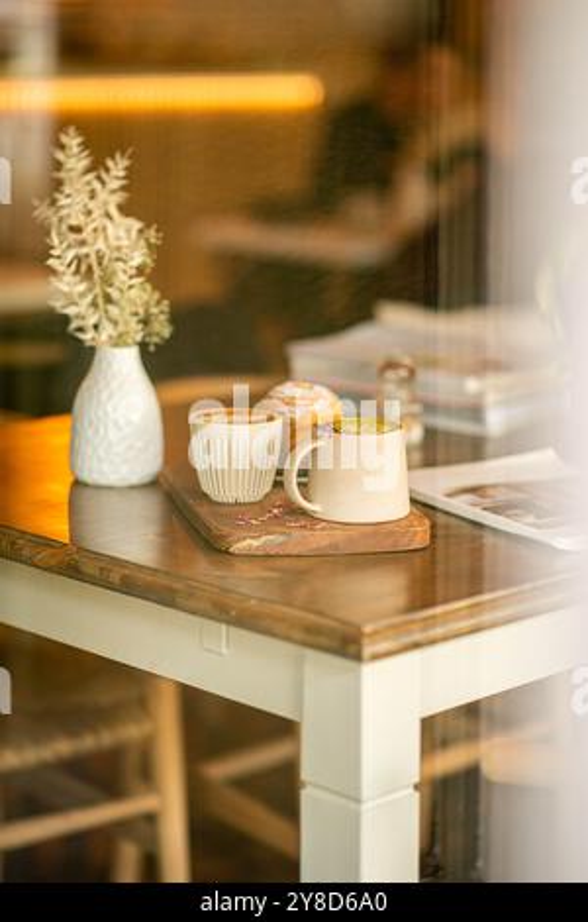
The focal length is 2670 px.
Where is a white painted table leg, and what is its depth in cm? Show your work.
Pixel: (359, 769)
Opposite edges: (359, 881), (361, 664)
Size in the image = sqrt((361 - 359)^2 + (881 - 664)^2) = 217 px
True size ≈ 18.3 cm
Distance = focal length * true size / size in the image = 2670 * 18.3 / 217 = 225.2 cm
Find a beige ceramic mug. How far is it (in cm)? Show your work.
Pixel: (353, 473)
Opposite edges: (285, 483), (406, 465)
Size in the image = sqrt((406 - 285)^2 + (483 - 465)^2) = 122 px
True size ≈ 11.2 cm
Distance = focal length * true size / size in the image = 2670 * 11.2 / 122 = 245.1 cm
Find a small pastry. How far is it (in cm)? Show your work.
Pixel: (300, 410)
Opposite edges: (283, 420), (334, 393)
Size in the image = sqrt((334 - 283)^2 + (420 - 393)^2) = 58 px
True size ≈ 5.8 cm
Distance = focal length * true size / size in the image = 2670 * 5.8 / 58 = 267.0 cm
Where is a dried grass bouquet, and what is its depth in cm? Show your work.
Pixel: (100, 252)
Opposite edges: (67, 128), (126, 344)
Size in the image = sqrt((126 - 67)^2 + (344 - 128)^2) = 224 px
True size ≈ 22.5 cm
Distance = focal length * true size / size in the image = 2670 * 22.5 / 224 = 268.2 cm
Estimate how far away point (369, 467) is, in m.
2.428
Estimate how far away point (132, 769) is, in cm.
341.4
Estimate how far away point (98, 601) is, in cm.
247.6
